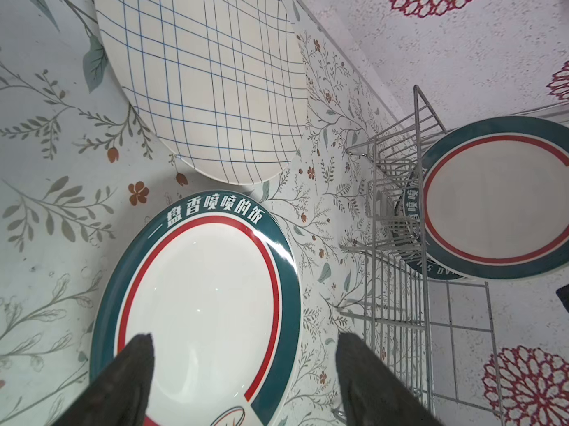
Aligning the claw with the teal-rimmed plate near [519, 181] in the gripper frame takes 32.3cm right and 5.1cm down.
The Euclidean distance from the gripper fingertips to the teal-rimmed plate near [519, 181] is 40.2cm.
